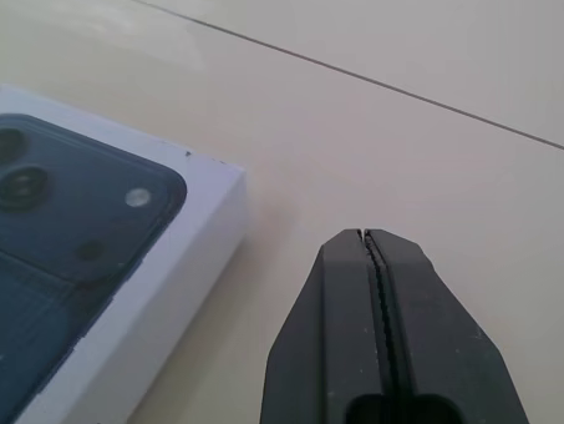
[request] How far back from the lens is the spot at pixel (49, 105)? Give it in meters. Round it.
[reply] Somewhere near 0.16 meters.
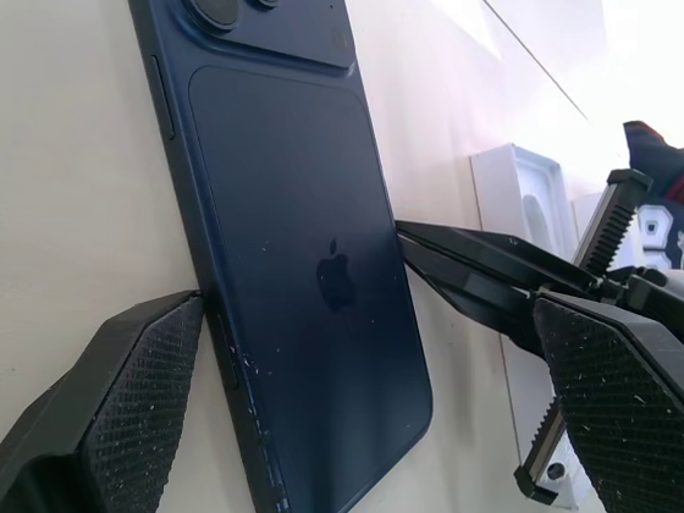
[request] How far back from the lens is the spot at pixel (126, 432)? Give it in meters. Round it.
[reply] Somewhere near 0.06 meters.
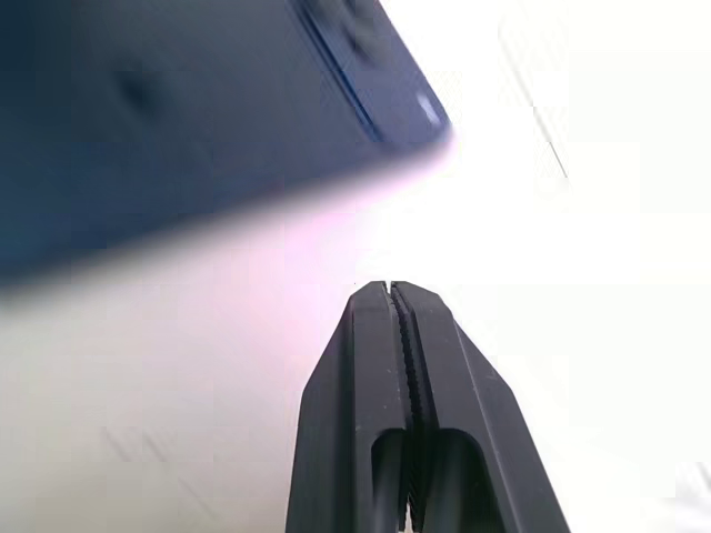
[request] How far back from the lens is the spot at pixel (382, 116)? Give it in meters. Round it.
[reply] Somewhere near 0.16 meters.
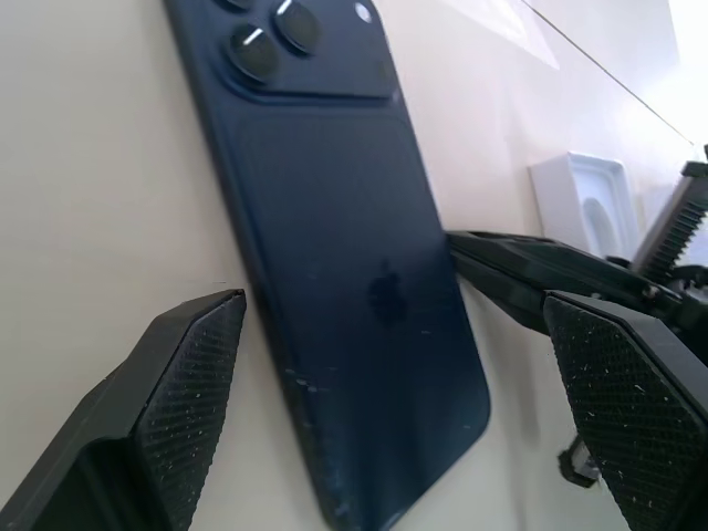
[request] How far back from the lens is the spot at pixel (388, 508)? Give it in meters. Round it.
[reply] Somewhere near 0.11 meters.
